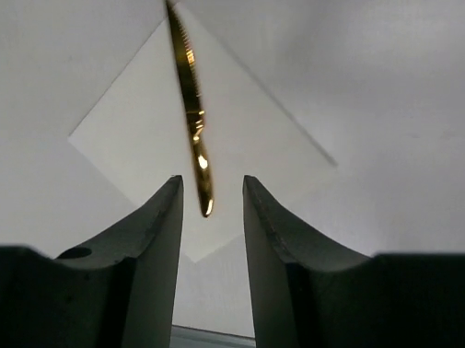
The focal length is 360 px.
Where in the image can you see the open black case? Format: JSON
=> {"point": null}
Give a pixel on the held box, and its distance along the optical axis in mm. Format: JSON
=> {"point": null, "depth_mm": null}
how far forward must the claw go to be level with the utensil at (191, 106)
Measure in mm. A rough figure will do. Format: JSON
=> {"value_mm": 154}
